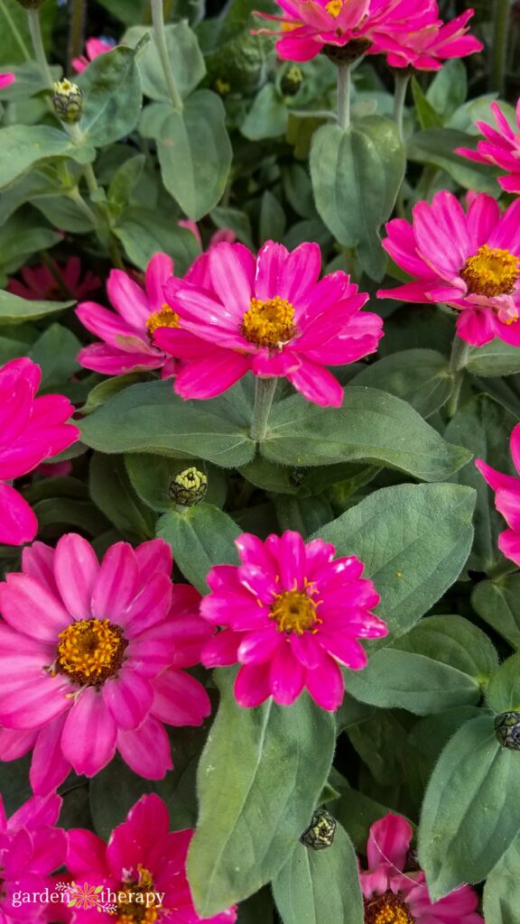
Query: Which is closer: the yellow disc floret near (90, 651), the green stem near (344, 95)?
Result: the yellow disc floret
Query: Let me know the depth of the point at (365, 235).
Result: roughly 0.361 m
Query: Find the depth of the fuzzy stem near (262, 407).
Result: roughly 0.306 m
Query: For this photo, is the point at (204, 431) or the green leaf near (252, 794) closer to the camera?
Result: the green leaf near (252, 794)
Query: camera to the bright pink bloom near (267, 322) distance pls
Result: roughly 0.295 m
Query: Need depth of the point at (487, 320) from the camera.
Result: roughly 0.311 m
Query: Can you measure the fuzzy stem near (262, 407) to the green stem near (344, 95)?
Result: roughly 0.123 m
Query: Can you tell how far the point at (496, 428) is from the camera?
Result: roughly 0.339 m
